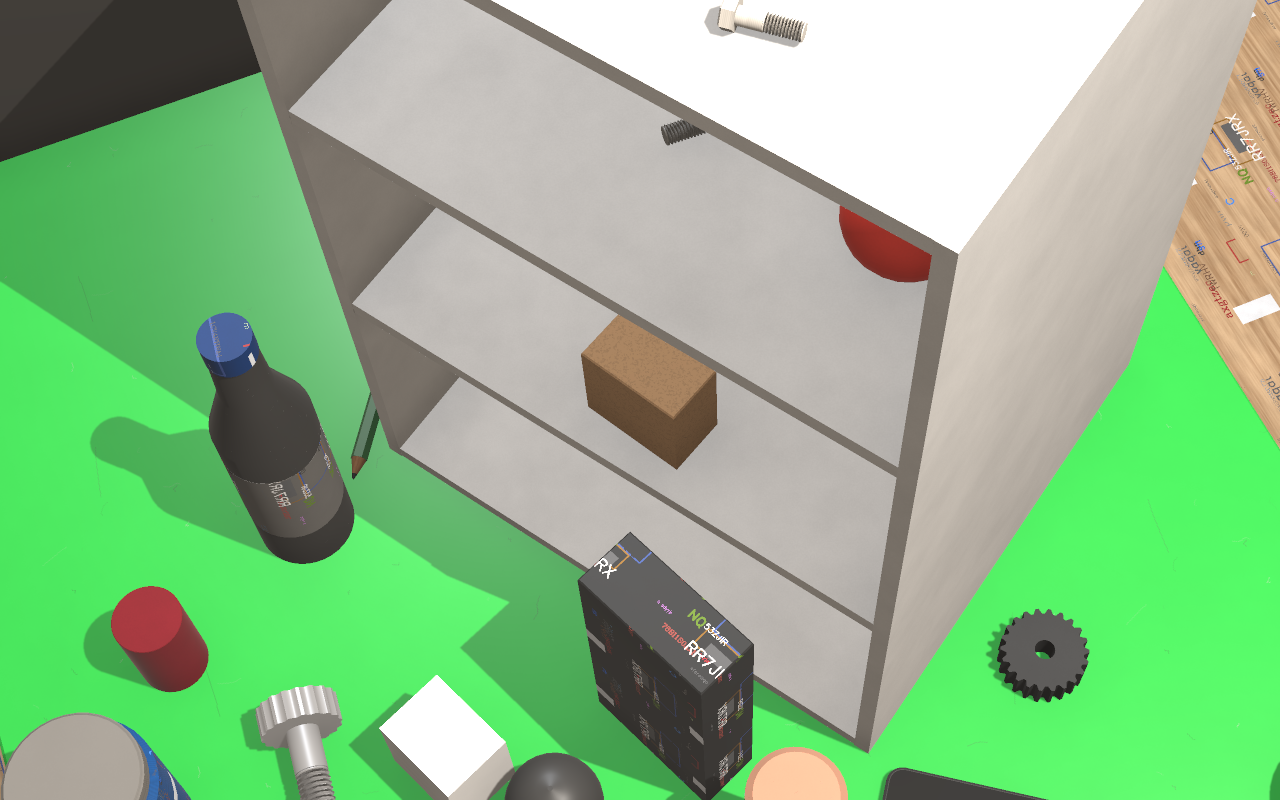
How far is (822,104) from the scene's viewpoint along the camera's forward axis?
0.726 meters

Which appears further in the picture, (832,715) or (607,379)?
(832,715)

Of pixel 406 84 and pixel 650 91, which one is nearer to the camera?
pixel 650 91

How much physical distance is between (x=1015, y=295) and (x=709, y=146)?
7.15 inches

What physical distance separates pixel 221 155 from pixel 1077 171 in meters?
0.760

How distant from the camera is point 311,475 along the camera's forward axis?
1164mm

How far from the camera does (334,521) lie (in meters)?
1.224

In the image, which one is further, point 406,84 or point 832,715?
point 832,715

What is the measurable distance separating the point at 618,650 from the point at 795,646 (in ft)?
0.544

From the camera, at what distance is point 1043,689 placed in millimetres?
1173

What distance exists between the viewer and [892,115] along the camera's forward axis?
0.723 m

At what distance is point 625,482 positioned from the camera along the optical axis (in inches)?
49.41

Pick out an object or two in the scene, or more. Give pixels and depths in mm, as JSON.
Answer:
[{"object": "bolt", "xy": [759, 21], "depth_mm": 734}]

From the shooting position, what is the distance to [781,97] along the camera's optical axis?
2.390 feet

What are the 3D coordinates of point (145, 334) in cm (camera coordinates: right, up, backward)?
(-32.8, 4.3, -133.2)

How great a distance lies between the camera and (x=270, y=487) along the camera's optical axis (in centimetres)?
115.2

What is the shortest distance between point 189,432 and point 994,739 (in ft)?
1.779

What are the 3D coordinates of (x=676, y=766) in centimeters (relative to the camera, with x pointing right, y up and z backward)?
(2.1, -21.1, -115.7)
